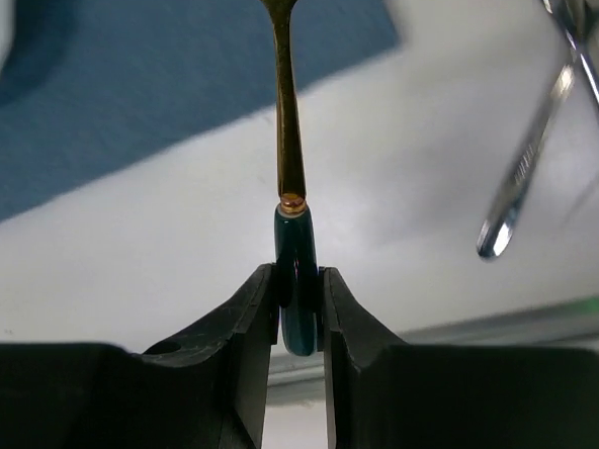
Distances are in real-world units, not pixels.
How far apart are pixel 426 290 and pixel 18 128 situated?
283 millimetres

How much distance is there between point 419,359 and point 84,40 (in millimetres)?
258

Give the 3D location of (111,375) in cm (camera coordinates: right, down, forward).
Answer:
(-1.5, 1.2, 3.3)

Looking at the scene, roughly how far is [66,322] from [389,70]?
1.086 feet

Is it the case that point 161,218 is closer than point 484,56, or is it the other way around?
point 484,56

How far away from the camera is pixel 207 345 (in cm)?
7.8

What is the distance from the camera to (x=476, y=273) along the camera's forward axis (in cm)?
24.1

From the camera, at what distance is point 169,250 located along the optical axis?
0.286 m

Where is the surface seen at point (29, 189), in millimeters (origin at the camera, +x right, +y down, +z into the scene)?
(-186, -24, 279)

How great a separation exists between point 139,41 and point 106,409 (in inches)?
9.02

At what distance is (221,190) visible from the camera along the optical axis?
0.254 meters

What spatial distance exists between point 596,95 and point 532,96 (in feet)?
0.091

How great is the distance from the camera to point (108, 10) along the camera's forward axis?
21.4cm

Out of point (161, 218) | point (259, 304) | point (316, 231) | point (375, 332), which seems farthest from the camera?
point (161, 218)

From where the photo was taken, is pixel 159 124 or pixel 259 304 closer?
pixel 259 304

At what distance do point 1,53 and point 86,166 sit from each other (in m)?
0.073

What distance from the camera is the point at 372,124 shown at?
0.214m

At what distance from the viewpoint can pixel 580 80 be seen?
0.596ft

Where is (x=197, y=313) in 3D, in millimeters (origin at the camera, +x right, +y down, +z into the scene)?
(-78, 69, 309)

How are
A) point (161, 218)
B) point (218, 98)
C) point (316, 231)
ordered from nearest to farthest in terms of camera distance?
point (218, 98)
point (316, 231)
point (161, 218)

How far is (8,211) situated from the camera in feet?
0.962

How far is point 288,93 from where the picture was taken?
0.374 ft

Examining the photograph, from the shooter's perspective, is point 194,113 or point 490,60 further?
point 194,113
